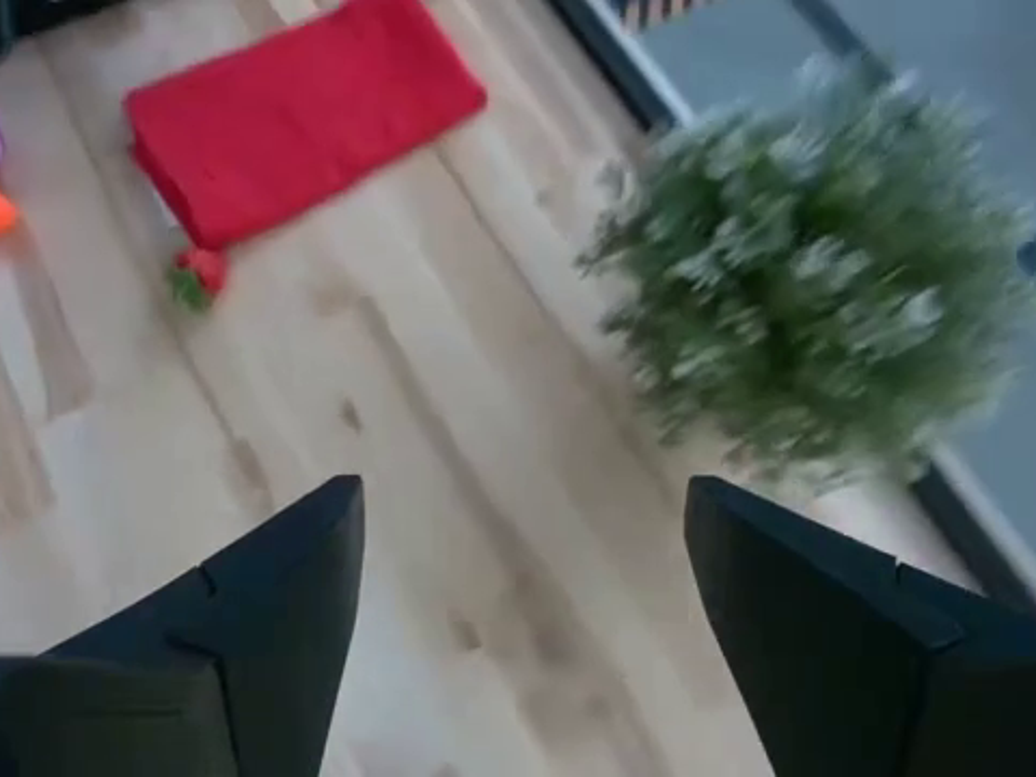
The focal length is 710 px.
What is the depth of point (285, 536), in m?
0.082
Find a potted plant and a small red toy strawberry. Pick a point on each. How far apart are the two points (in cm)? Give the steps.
Potted plant: at (814, 234), depth ≈ 25.7 cm
Small red toy strawberry: at (195, 277), depth ≈ 42.7 cm
Gap across the image ≈ 29.6 cm
Depth gap = 42.7 − 25.7 = 17.0 cm
Total distance = √(gap across the image² + depth gap²) = √(29.6² + 17.0²) = 34.1 cm
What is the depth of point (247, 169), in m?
0.469
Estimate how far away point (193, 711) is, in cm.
5.2
